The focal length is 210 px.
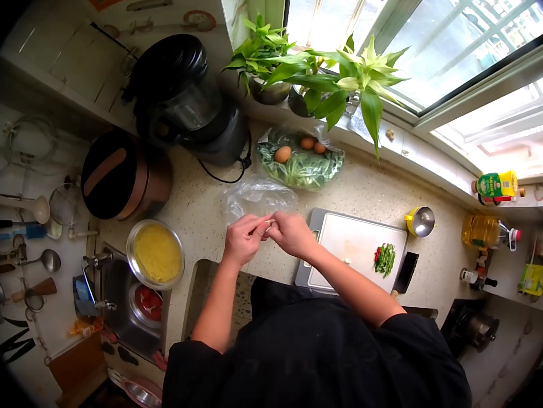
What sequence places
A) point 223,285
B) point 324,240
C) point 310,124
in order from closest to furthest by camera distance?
point 223,285, point 310,124, point 324,240

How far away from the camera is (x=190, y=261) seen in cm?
71.8

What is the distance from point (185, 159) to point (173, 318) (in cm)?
65.5

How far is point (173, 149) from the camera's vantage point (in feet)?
2.435

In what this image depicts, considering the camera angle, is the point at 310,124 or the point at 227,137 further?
the point at 310,124

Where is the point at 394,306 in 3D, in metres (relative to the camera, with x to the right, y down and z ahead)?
(0.255, 0.218, 0.346)

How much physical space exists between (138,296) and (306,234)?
3.280 ft

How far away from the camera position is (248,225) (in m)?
0.454

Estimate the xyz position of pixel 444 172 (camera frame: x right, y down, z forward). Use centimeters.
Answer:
(65.9, -11.7, 59.0)

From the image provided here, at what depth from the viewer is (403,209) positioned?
0.728 meters

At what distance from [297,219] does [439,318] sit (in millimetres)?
1040

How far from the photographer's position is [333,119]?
0.414 m

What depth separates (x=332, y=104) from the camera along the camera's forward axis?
1.068 feet

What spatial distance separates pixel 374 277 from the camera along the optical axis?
2.323 feet

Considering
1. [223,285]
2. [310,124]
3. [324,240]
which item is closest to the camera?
[223,285]

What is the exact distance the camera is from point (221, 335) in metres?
0.392

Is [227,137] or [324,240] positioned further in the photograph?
[324,240]

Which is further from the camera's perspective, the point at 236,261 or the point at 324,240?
the point at 324,240

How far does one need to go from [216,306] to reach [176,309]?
462 mm

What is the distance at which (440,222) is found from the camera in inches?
28.28

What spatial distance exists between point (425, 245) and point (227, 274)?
81.2 cm

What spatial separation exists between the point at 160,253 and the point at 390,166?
0.900m

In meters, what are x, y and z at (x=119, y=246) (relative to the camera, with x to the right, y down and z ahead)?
(-0.675, 0.190, 0.735)
